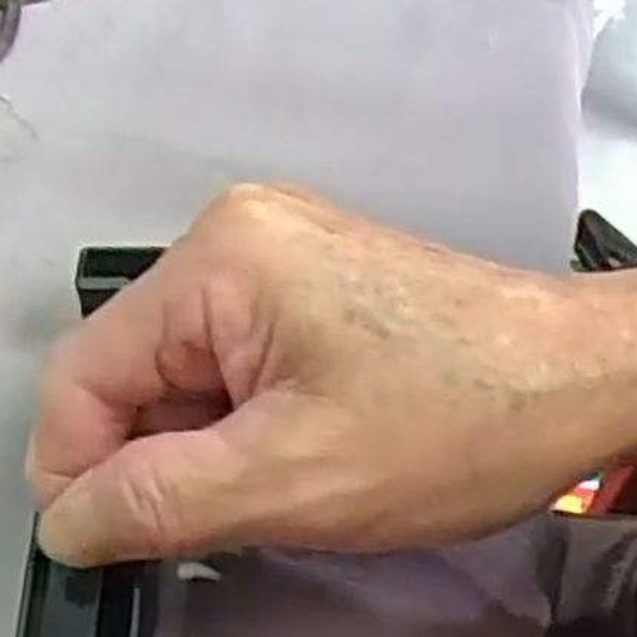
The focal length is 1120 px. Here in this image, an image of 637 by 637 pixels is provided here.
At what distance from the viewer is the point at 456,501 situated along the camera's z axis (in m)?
0.200

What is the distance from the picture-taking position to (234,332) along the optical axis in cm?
20.6

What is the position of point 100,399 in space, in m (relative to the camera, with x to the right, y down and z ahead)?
(-0.044, 0.016, 0.224)

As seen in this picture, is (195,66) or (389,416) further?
(195,66)

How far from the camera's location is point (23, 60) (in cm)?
37.1

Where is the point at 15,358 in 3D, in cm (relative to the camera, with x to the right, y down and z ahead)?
(-8.0, 1.0, 29.5)

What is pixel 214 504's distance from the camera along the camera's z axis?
0.204 m

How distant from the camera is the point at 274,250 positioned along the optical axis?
0.671 ft

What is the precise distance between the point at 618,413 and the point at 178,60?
227 millimetres

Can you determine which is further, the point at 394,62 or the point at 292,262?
the point at 394,62

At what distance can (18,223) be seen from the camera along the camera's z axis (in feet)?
1.058

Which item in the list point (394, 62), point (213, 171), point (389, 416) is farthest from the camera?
point (394, 62)

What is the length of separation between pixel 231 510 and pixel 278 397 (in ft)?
0.073

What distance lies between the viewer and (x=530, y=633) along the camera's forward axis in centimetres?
25.9

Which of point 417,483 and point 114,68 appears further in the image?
point 114,68

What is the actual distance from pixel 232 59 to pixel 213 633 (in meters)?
0.204

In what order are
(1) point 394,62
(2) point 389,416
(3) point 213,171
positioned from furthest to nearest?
(1) point 394,62, (3) point 213,171, (2) point 389,416

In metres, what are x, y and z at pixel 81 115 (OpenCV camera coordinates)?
(-0.076, -0.065, 0.356)

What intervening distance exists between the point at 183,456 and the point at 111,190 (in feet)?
0.471

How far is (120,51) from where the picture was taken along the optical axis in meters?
0.379

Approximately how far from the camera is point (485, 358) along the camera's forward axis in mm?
200

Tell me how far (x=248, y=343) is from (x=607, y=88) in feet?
3.940
